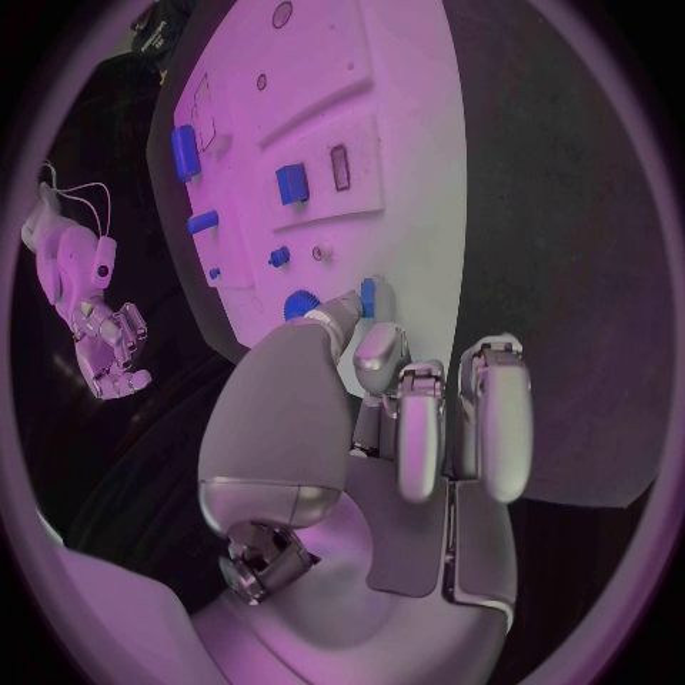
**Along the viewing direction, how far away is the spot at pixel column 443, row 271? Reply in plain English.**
The camera sees the spot at pixel column 443, row 271 at a depth of 121 mm.

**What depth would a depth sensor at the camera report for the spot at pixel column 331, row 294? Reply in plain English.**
The range from the camera to the spot at pixel column 331, row 294 is 182 mm.

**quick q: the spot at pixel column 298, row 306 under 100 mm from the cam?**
no

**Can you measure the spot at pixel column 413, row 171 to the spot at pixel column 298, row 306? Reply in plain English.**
The distance separating the spot at pixel column 413, row 171 and the spot at pixel column 298, row 306 is roughly 141 mm.

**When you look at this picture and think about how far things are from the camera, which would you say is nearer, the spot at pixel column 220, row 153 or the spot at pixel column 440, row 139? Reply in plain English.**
In this photo, of the spot at pixel column 220, row 153 and the spot at pixel column 440, row 139, the one closer to the camera is the spot at pixel column 440, row 139.

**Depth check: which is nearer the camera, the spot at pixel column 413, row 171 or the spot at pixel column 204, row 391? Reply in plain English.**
Between the spot at pixel column 204, row 391 and the spot at pixel column 413, row 171, the nearer to the camera turns out to be the spot at pixel column 413, row 171.

